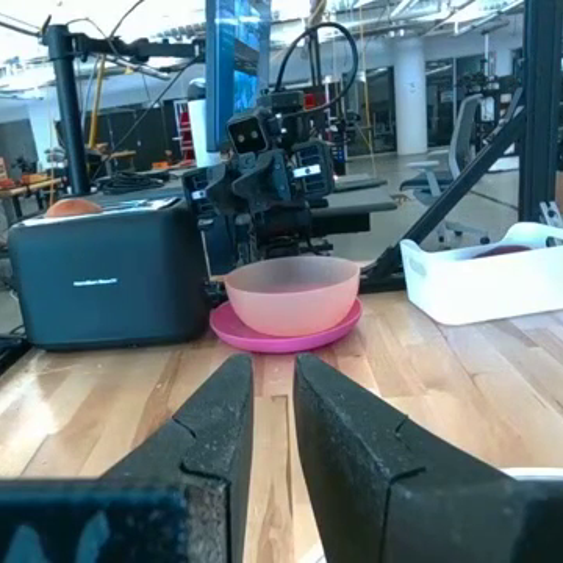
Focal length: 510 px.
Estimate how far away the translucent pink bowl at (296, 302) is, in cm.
62.3
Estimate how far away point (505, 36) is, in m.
3.98
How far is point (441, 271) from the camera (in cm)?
59.9
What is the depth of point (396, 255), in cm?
75.4
